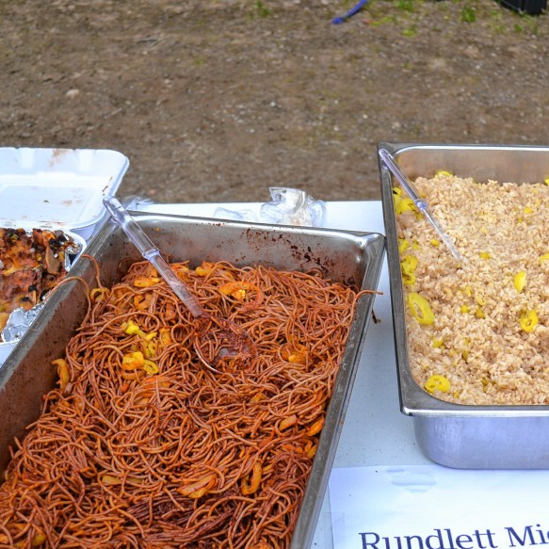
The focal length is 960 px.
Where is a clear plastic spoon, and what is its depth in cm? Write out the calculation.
Position in the image: (151, 252)
Opposite edges: (106, 197), (202, 316)
Span in the image = sqrt((202 - 106)^2 + (316 - 197)^2) = 153 px
Physical span: about 16.4 cm
Depth = focal length * physical span / span in the image = 960 * 16.4 / 153 = 102.9 cm
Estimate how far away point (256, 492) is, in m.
0.860
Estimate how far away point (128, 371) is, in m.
0.963
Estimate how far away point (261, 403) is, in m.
0.935
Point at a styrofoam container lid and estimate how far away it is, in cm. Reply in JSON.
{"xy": [39, 186], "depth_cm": 130.4}
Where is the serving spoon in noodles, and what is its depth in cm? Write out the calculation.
Position in the image: (178, 285)
Opposite edges: (105, 199), (236, 355)
Span in the image = sqrt((236 - 105)^2 + (355 - 199)^2) = 204 px
Physical span: about 21.5 cm
Depth = focal length * physical span / span in the image = 960 * 21.5 / 204 = 101.2 cm
